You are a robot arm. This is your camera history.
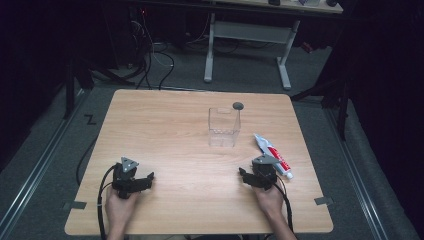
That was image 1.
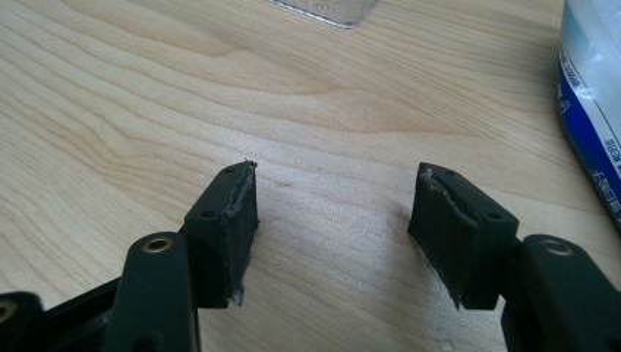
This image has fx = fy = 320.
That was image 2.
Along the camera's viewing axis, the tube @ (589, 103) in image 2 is 11.4 centimeters out.
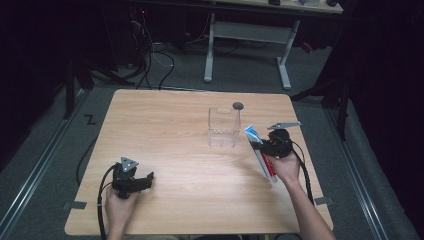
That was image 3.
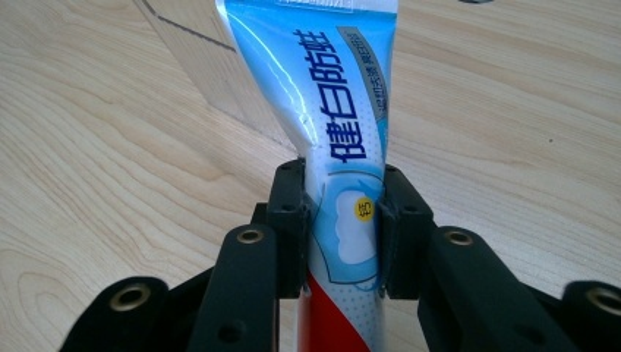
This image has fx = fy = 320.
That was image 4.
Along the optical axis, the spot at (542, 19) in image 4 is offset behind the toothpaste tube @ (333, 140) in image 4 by 15.3 centimeters.
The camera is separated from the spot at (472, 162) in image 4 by 19.6 centimeters.
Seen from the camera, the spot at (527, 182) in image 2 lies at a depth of 11.6 centimeters.
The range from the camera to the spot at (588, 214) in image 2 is 11.0 centimeters.
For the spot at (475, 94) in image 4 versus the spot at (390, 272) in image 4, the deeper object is the spot at (475, 94) in image 4.
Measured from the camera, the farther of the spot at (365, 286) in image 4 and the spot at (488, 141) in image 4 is the spot at (488, 141) in image 4.
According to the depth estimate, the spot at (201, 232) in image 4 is 20.1 centimeters from the camera.
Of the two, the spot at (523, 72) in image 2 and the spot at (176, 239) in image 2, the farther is the spot at (523, 72) in image 2.
